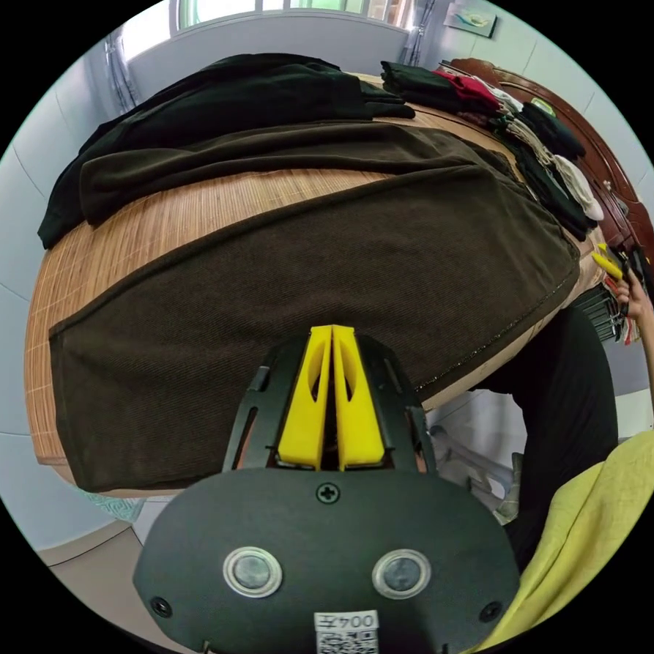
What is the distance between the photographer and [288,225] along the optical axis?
0.230 meters

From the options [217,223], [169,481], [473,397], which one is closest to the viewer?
[169,481]

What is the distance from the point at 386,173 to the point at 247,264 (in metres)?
0.283

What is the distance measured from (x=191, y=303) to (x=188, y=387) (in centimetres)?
8.6

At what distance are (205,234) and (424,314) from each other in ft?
0.938

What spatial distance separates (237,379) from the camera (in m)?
0.171

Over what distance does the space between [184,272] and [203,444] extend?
18.1 centimetres

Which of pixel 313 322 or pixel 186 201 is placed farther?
pixel 186 201

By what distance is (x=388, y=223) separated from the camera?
0.242 metres

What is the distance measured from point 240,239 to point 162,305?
0.115 m

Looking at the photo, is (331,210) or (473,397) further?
(473,397)

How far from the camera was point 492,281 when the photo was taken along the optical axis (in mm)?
230

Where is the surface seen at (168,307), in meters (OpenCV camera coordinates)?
(-0.171, -0.022, 0.183)

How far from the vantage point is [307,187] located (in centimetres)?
26.8

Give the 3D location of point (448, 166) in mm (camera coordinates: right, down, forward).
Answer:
(231, -307, 283)

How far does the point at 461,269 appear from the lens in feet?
0.752

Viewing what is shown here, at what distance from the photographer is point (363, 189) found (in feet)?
0.846

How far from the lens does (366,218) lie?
24.3 cm

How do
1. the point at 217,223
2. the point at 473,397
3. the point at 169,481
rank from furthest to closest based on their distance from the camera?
the point at 473,397 → the point at 217,223 → the point at 169,481

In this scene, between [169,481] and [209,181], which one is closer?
[169,481]

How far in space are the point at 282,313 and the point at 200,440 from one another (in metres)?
0.141

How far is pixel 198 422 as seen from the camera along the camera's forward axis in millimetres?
152

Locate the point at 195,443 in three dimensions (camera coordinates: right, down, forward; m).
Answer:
(-0.117, 0.103, 0.145)
